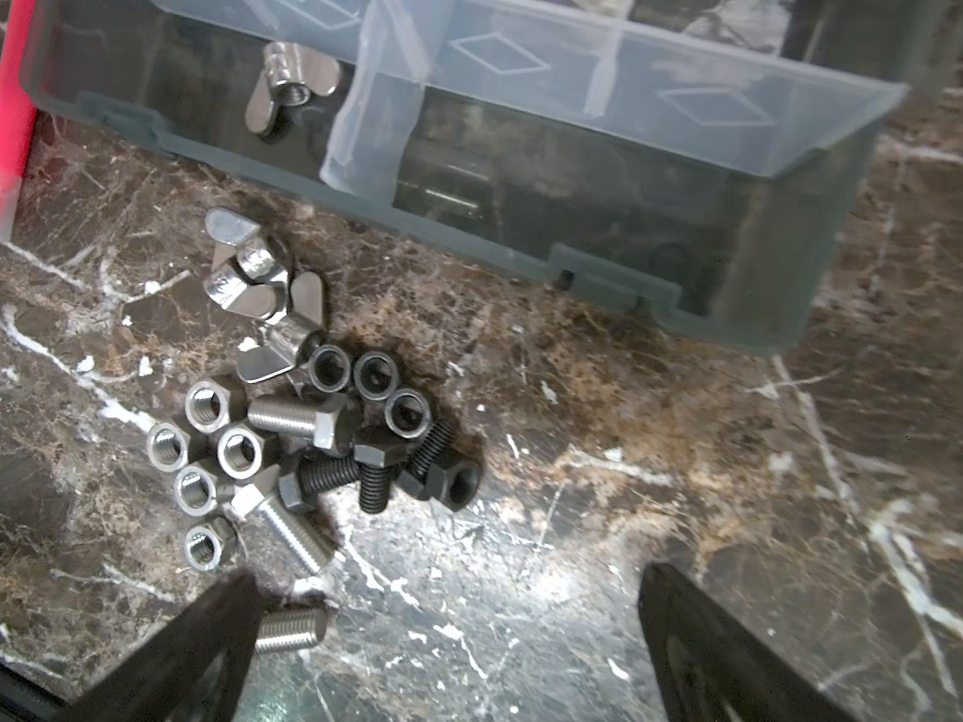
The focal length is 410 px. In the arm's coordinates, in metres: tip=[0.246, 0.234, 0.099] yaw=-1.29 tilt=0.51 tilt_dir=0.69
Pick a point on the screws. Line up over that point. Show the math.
Screws: pixel (299, 416)
Going straight down, the gripper lands at: (491, 478)
Error right in the image ≈ -0.083 m
Error up in the image ≈ 0.026 m
Image right, in the arm's axes = (cos(yaw), sin(yaw)) = (cos(-1.29), sin(-1.29)) = (0.277, -0.961)
Image up, in the arm's axes = (-sin(yaw), cos(yaw)) = (0.961, 0.277)
Move = error right × image right + error up × image up = -0.083 × (0.277, -0.961) + 0.026 × (0.961, 0.277) = (0.002, 0.087) m
New position = tip + move = (0.246, 0.234) + (0.002, 0.087) = (0.248, 0.321) m
Distance to move = √(0.002² + 0.087²) = 0.087 m
Lined up already (within 0.02 m)? 0.087 ≥ 0.02, so no
